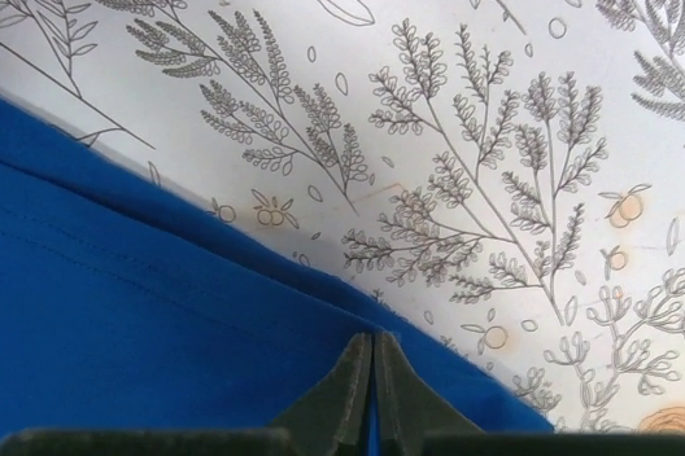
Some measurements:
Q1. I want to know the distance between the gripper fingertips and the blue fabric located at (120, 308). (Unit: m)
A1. I estimate 0.087 m.

